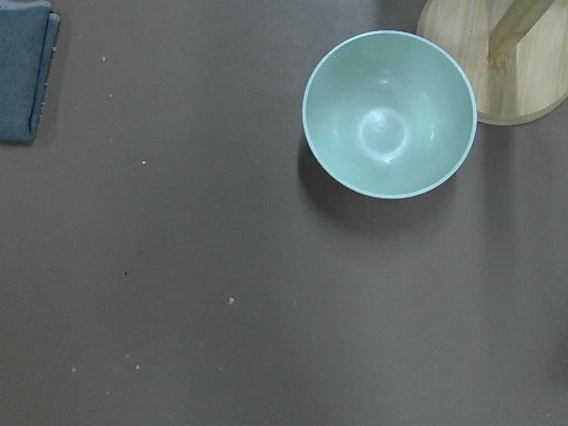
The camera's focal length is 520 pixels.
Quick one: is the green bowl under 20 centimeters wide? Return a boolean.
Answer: True
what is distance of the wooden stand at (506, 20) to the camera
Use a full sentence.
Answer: From where the picture was taken, the wooden stand at (506, 20) is about 41.4 centimeters away.
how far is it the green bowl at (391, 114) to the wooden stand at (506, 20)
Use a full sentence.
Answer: The green bowl at (391, 114) and the wooden stand at (506, 20) sit about 11.9 centimeters from each other.
